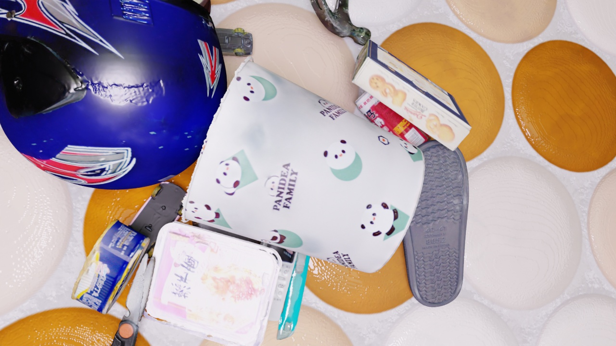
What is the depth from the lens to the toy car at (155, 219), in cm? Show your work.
Edge pixels: (174, 184), (145, 252)
True size across the line of sight ≈ 10.5 cm
Apparent size = sqrt((174 - 145)^2 + (252 - 184)^2) = 74 px
Focal length ≈ 440 px
Depth = focal length * true size / apparent size = 440 * 10.5 / 74 = 62.4 cm
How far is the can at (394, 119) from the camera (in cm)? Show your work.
Edge pixels: (357, 98), (421, 144)
True size across the line of sight ≈ 13.1 cm
Apparent size = sqrt((421 - 357)^2 + (144 - 98)^2) = 79 px
Depth = focal length * true size / apparent size = 440 * 13.1 / 79 = 73.0 cm
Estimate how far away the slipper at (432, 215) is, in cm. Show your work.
Edge pixels: (440, 143), (428, 306)
True size across the line of sight ≈ 26.6 cm
Apparent size = sqrt((440 - 428)^2 + (306 - 143)^2) = 163 px
Depth = focal length * true size / apparent size = 440 * 26.6 / 163 = 71.8 cm
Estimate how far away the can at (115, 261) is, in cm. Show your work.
Edge pixels: (131, 228), (86, 305)
True size across the line of sight ≈ 11.4 cm
Apparent size = sqrt((131 - 86)^2 + (305 - 228)^2) = 89 px
Depth = focal length * true size / apparent size = 440 * 11.4 / 89 = 56.4 cm
